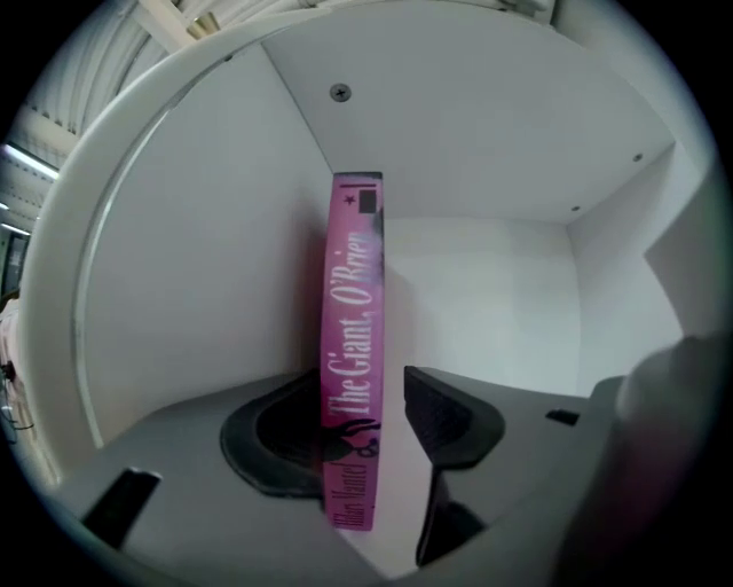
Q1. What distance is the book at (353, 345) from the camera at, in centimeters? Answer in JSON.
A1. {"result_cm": 7.8}

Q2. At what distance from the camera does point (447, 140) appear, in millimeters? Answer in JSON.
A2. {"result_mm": 119}

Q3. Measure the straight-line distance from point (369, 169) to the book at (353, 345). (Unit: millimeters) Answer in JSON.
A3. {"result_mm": 179}

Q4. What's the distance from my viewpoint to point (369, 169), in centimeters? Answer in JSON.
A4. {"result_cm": 16.3}

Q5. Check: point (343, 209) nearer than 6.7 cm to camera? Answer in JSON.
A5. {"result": false}

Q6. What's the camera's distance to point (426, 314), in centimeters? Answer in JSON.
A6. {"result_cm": 22.0}

